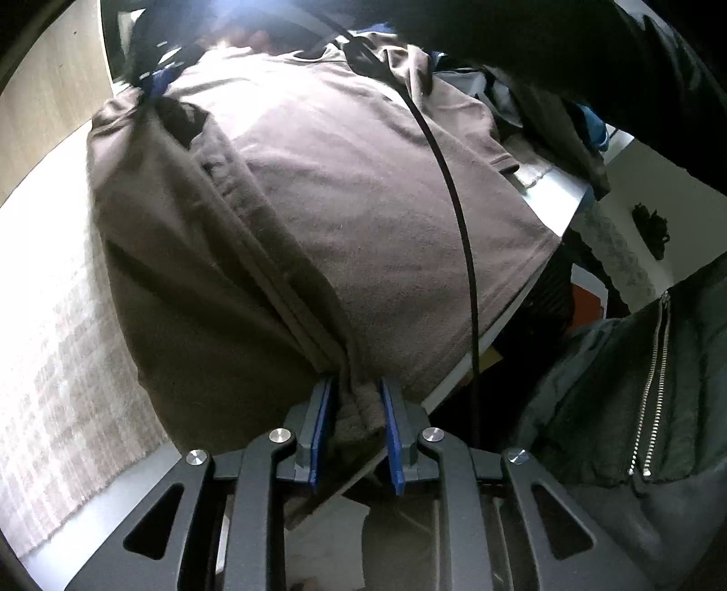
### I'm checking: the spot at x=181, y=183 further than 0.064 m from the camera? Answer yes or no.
Yes.

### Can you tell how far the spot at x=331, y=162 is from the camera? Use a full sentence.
The camera sees the spot at x=331, y=162 at a depth of 0.21 m.

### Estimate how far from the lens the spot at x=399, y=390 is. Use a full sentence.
In camera coordinates, the spot at x=399, y=390 has a depth of 0.11 m.

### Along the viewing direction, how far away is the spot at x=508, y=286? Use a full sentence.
From where the picture was taken, the spot at x=508, y=286 is about 0.19 m away.

